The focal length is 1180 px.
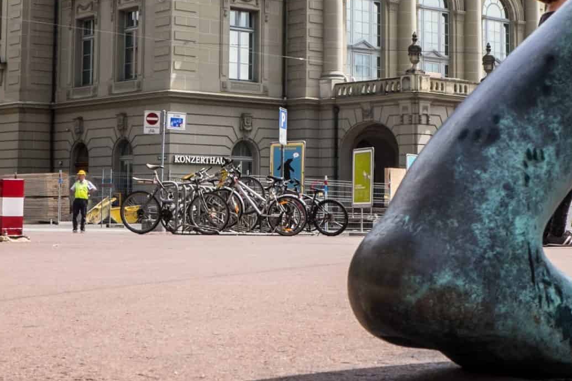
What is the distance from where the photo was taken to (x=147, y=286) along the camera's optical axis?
5.96m

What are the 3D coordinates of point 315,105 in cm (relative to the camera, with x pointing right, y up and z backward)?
(94, 265, -3677)

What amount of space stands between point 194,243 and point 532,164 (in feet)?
41.5

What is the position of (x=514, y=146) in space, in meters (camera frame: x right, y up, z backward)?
(0.43, 0.08, -2.22)

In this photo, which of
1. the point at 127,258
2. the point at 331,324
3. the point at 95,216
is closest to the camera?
the point at 331,324

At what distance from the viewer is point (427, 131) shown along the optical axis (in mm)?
34565

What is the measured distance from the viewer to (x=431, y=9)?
39766 mm

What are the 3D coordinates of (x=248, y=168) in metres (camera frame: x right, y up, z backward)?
(-1.15, 0.69, -36.72)

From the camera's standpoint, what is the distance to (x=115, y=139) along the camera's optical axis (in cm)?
3667

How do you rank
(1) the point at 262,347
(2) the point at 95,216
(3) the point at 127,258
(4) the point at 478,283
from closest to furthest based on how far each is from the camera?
(4) the point at 478,283 → (1) the point at 262,347 → (3) the point at 127,258 → (2) the point at 95,216

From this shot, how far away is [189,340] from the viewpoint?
10.7 ft

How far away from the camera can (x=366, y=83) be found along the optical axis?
118ft

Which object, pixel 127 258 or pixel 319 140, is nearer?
pixel 127 258

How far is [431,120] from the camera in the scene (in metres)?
34.6

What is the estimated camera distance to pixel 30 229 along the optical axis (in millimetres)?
25302

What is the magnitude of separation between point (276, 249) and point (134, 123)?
949 inches

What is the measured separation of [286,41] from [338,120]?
10.0ft

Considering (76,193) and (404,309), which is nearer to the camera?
(404,309)

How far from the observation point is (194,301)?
4814 millimetres

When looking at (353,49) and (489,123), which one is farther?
(353,49)

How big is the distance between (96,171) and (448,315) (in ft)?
117

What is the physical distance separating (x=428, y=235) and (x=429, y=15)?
38295mm

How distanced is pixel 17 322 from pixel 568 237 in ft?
27.1
